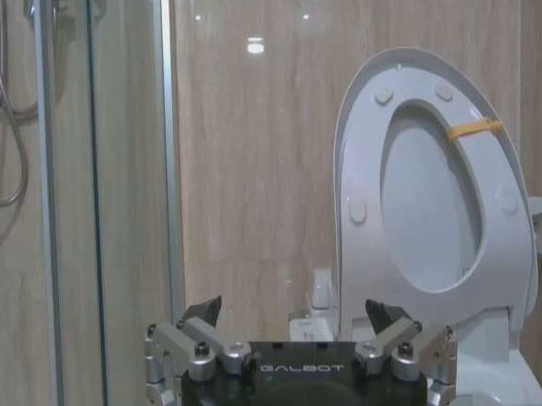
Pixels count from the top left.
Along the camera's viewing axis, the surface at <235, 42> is 36.5 in out.
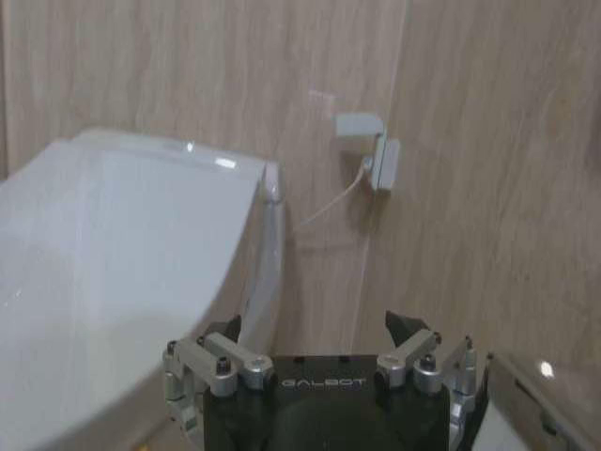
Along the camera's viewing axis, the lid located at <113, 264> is 14.6 in out.
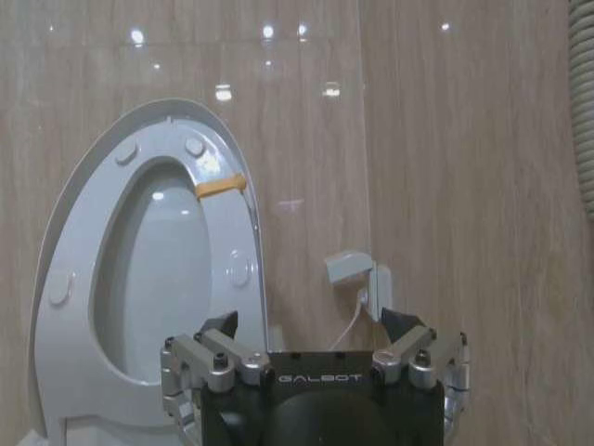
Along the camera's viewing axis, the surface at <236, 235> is 20.7 in out.
